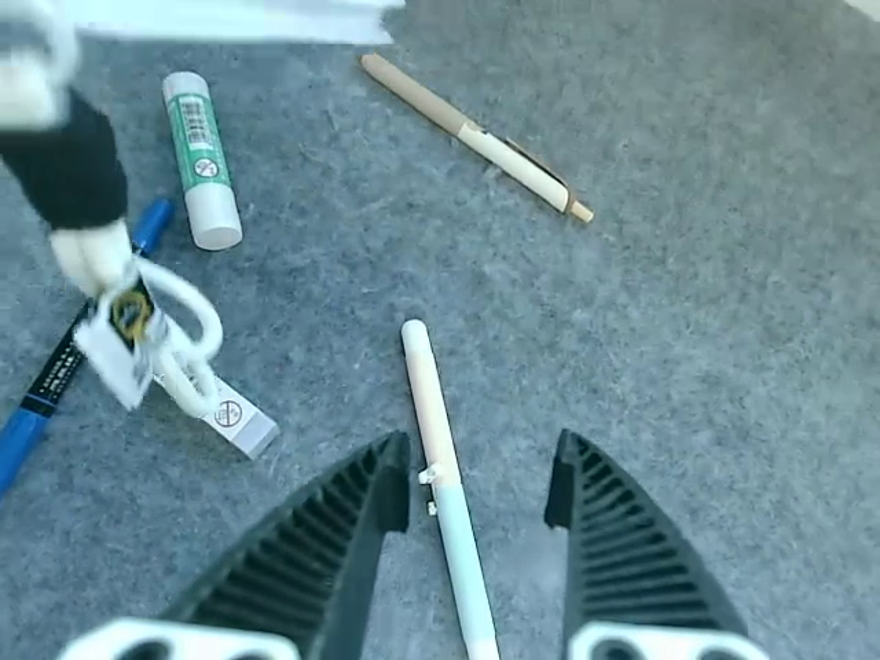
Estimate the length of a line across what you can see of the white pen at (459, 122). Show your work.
Physical span ≈ 13.7 cm
Edge pixels: (364, 55), (592, 216)
Span in pixels = √((592 - 364)² + (216 - 55)²) = 279 px
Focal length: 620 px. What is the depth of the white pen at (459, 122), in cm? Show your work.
Depth = focal length · physical span / span in pixels = 620 · 13.7 / 279 = 30.4 cm
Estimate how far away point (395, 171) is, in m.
0.290
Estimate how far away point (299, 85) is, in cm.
29.6
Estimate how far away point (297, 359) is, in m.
0.253
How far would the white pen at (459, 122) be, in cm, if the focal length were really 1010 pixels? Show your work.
Depth = focal length · physical span / span in pixels = 1010 · 13.7 / 279 = 49.6 cm
